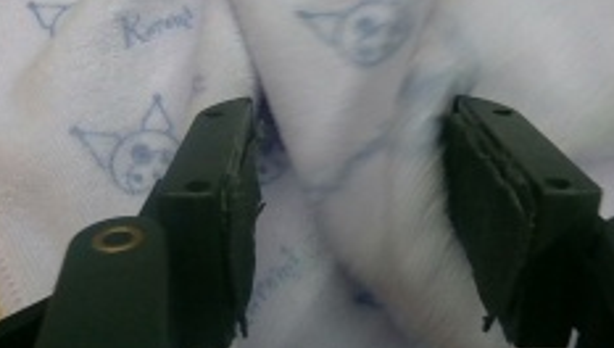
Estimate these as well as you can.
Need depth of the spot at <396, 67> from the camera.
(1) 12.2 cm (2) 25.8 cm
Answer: (1)
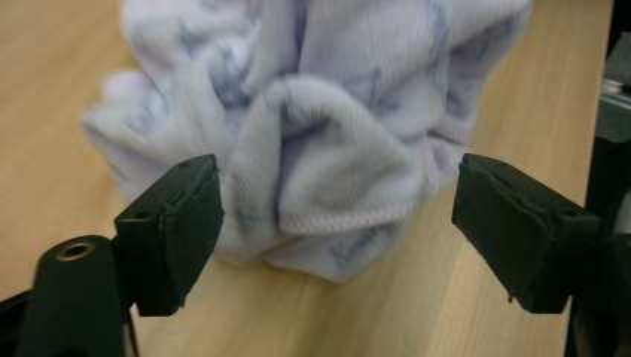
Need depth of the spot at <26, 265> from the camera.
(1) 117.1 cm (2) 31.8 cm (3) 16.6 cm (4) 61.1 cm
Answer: (3)
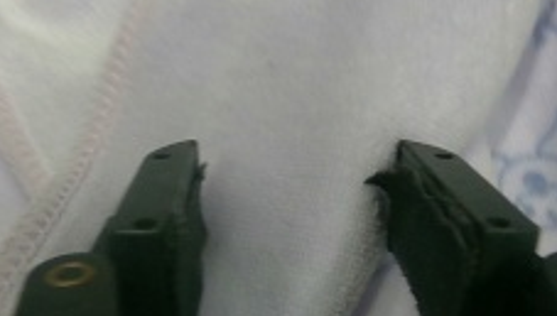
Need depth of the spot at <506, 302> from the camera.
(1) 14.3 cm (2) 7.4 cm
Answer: (2)
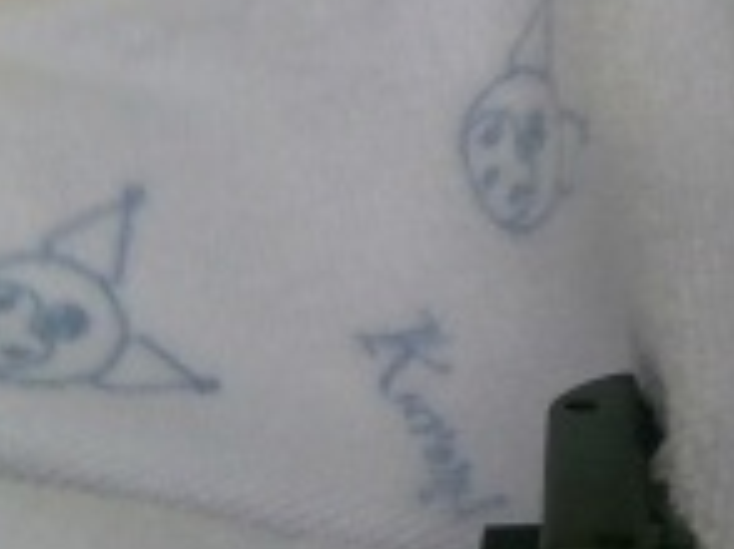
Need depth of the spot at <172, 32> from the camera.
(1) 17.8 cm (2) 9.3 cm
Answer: (1)
